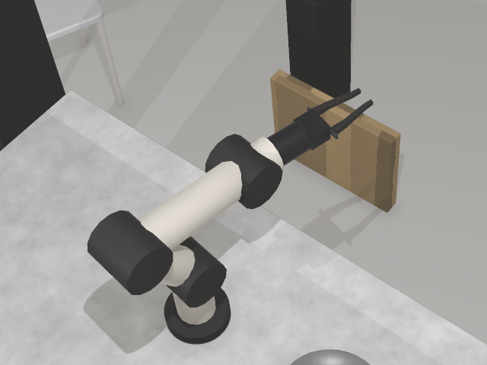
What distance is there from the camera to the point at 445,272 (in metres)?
3.121

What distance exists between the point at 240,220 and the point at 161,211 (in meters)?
0.462

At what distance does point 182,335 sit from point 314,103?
125.6cm

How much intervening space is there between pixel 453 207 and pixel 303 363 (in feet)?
4.649

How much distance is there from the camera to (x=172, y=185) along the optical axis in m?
2.318

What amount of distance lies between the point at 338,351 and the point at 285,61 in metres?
1.894

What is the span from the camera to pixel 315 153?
10.881ft

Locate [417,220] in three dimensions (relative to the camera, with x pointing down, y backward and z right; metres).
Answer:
(0.126, -3.247, 0.570)

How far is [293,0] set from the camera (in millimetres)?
3132

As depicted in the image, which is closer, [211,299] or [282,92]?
[211,299]

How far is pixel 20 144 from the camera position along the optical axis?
2.432 m

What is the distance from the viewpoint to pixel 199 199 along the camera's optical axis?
184.9cm

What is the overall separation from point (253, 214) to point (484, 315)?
1.100 m

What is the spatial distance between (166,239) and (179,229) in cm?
3.6

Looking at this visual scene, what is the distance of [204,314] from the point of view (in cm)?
202.9

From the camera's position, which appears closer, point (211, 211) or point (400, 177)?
point (211, 211)

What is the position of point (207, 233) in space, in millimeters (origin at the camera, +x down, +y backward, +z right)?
(114, -2230, -81)

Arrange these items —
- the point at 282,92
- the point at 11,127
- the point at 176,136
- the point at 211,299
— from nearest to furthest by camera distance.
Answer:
1. the point at 211,299
2. the point at 11,127
3. the point at 282,92
4. the point at 176,136

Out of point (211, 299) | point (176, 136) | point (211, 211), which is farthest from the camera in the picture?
point (176, 136)

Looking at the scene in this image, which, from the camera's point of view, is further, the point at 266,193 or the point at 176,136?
the point at 176,136

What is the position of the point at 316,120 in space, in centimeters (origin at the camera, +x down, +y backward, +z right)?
(-12.6, -201.3, 14.8)

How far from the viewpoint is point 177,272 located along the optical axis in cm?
185.2

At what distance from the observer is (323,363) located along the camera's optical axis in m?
2.002
